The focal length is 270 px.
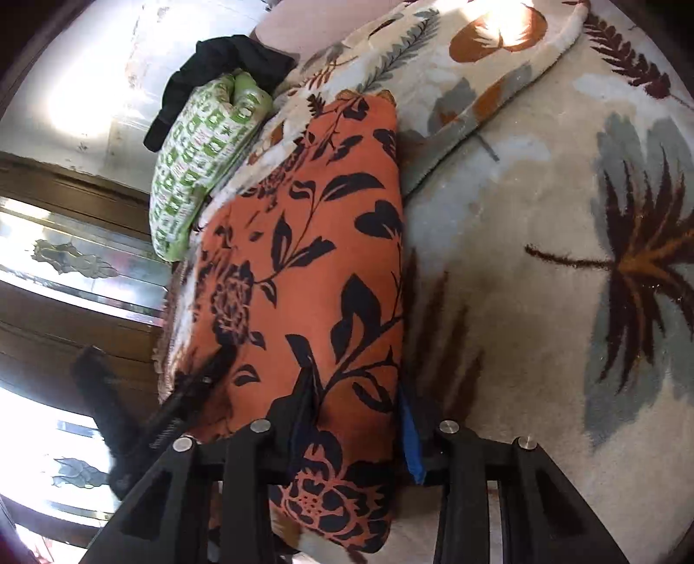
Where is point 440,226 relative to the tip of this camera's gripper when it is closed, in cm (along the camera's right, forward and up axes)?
(4.7, 0.8, 8.0)

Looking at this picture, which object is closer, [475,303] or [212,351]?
[475,303]

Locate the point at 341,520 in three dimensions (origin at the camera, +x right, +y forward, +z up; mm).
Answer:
(-5, 87, -92)

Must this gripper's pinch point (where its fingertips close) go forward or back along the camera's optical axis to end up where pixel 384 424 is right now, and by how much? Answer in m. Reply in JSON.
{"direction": "back", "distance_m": 0.030}

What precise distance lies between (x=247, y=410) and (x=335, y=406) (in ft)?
0.255

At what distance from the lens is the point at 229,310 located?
194mm

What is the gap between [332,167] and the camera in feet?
0.464

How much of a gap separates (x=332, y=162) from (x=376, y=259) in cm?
7.6

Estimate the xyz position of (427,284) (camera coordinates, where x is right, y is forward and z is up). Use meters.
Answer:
(0.039, 0.134, 0.011)

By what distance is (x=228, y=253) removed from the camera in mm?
219

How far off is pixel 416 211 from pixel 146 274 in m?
1.198

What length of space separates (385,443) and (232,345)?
0.135 metres

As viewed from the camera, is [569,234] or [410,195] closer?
[569,234]

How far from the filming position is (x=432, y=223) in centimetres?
14.1

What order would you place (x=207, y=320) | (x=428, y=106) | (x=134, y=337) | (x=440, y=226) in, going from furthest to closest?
(x=134, y=337), (x=207, y=320), (x=428, y=106), (x=440, y=226)

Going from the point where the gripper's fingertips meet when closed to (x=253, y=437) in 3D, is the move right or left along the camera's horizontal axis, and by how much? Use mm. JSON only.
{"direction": "left", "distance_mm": 31}

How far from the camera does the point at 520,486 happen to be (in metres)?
0.049

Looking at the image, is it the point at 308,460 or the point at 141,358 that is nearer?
the point at 308,460

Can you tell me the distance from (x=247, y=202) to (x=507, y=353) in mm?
251

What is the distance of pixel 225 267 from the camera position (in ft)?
0.700

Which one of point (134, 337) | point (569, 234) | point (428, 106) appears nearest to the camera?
point (569, 234)

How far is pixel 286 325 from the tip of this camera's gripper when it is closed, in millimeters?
44

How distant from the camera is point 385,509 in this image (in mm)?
91

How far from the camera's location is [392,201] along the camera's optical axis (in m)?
0.126

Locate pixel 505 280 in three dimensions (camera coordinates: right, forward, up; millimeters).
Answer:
(69, 105, 12)

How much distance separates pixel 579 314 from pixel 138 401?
1.211m

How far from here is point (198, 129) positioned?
37.4 centimetres
